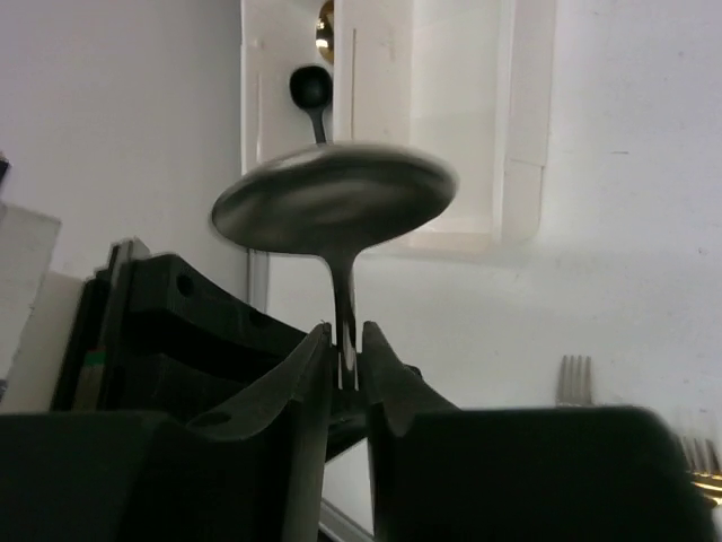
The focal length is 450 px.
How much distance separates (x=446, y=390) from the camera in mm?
416

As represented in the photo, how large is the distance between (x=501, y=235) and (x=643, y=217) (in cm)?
10.6

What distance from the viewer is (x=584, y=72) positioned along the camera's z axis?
1.031 feet

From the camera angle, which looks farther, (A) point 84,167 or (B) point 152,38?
(B) point 152,38

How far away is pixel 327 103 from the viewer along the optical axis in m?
0.468

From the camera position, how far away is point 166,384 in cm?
12.0

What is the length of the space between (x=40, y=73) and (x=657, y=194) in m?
0.605

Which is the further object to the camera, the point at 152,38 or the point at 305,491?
the point at 152,38

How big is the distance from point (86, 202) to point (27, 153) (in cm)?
7.7

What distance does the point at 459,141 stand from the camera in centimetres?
38.6

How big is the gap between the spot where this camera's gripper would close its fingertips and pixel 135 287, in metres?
0.068

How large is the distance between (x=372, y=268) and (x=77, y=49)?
1.391 feet

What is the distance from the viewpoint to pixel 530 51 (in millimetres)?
292

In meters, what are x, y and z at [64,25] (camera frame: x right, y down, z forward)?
(-0.334, -0.279, 0.494)

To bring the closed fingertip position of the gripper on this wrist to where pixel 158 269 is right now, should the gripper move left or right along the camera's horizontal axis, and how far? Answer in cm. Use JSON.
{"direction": "left", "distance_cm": 5.8}

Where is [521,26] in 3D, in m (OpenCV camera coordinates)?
(0.099, -0.154, 0.274)

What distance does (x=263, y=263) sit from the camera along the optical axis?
64.3 cm

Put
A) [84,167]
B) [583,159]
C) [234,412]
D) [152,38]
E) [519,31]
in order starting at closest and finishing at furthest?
[234,412] < [519,31] < [583,159] < [84,167] < [152,38]

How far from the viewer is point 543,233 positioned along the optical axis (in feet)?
1.129

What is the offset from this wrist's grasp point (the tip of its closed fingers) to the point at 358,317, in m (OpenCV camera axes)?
(0.000, 0.028, 0.338)

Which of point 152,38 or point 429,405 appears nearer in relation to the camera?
point 429,405

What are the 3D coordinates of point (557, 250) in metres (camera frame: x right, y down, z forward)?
(0.148, -0.018, 0.337)

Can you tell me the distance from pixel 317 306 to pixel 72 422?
1.642 feet

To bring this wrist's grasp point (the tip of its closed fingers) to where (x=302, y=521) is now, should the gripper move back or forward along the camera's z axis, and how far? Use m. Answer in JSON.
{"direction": "back", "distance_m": 0.067}

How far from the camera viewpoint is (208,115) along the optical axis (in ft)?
2.110

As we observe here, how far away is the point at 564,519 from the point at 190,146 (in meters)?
0.682

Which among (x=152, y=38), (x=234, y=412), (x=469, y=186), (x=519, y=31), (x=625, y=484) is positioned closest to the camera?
(x=625, y=484)
